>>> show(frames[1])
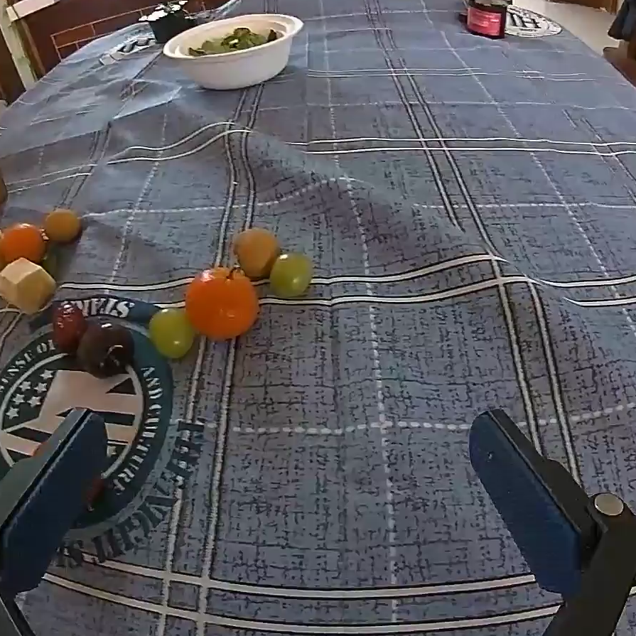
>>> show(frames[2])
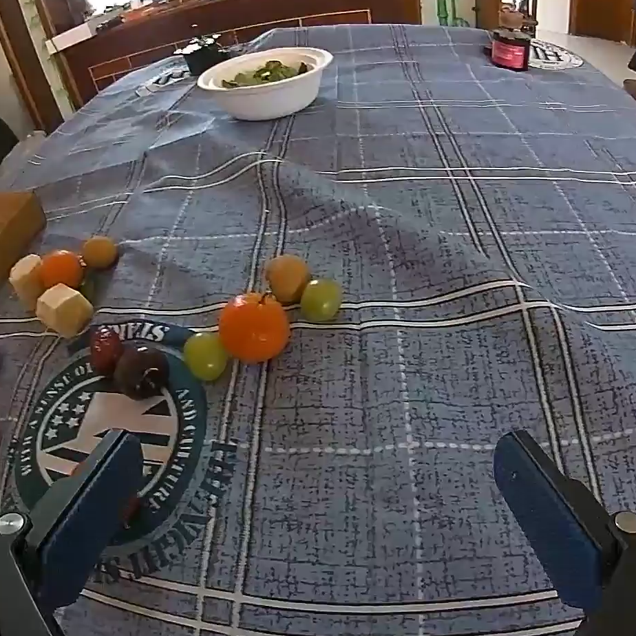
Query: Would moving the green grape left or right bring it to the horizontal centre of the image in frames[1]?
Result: right
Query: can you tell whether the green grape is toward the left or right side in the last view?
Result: left
